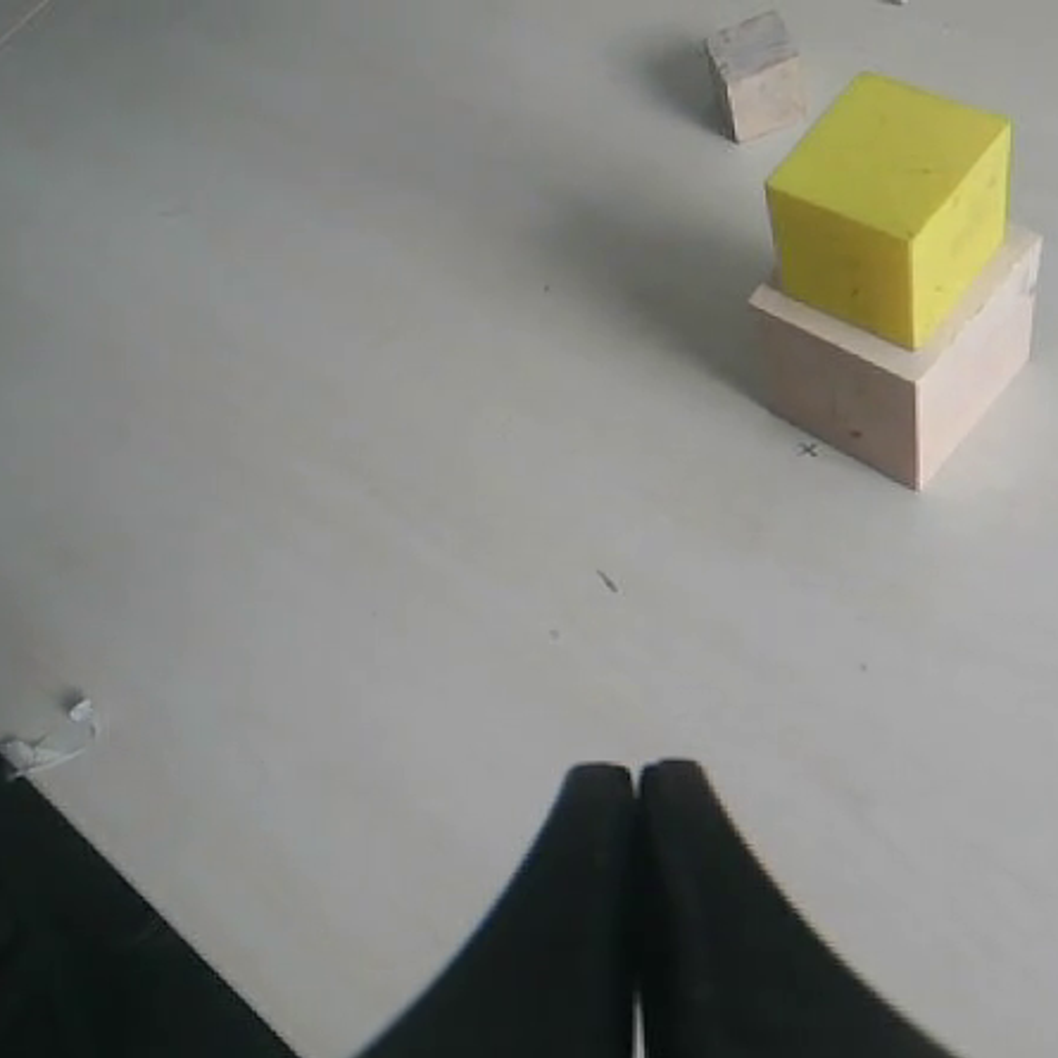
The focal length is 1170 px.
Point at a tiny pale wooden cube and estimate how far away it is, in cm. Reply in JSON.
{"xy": [754, 60], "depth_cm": 59.0}
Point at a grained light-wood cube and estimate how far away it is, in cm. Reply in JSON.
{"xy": [897, 405], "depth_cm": 44.9}
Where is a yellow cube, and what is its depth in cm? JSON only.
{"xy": [892, 196], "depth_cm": 39.3}
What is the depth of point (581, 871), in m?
0.092
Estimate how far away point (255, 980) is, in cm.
45.6
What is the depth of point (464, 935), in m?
0.446
